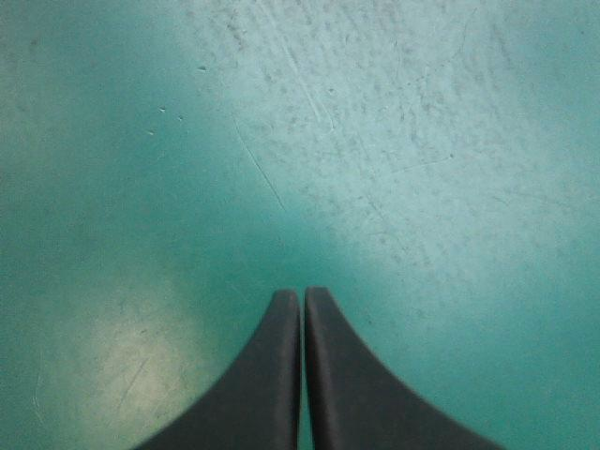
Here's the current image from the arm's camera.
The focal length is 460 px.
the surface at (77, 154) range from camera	24.5 centimeters
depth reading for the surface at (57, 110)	24.6 centimeters
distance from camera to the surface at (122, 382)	23.9 centimeters
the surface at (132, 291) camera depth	24.1 centimeters
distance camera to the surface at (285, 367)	8.1 centimeters
